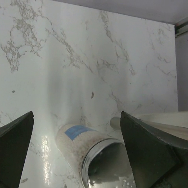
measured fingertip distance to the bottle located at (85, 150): 3.6 centimetres
